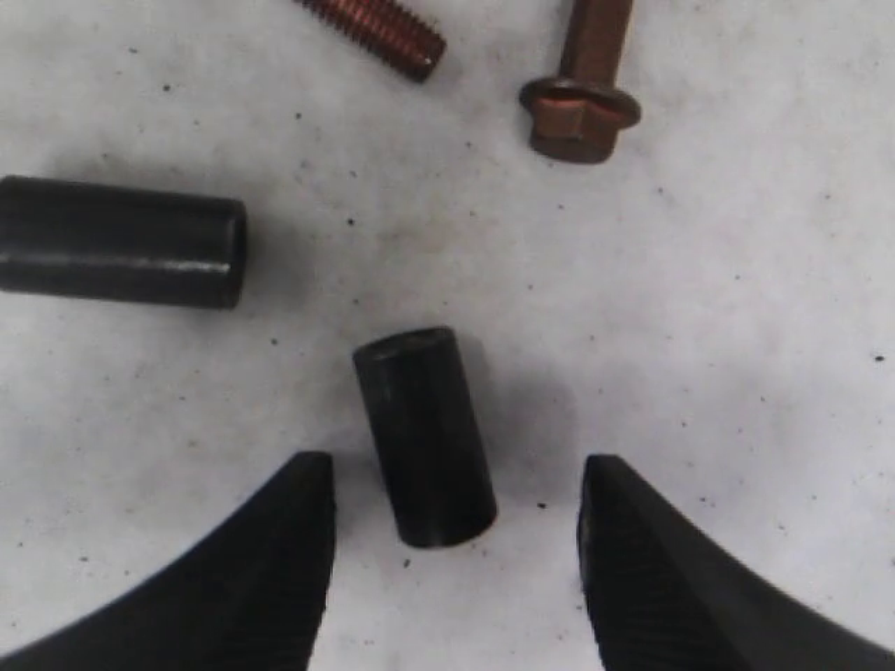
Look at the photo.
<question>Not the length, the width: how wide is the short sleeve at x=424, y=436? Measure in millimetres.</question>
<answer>17 millimetres</answer>
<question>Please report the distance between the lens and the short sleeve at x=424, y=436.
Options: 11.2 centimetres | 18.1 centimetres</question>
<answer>11.2 centimetres</answer>
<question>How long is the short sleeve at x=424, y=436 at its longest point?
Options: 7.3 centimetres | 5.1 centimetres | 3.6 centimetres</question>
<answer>3.6 centimetres</answer>
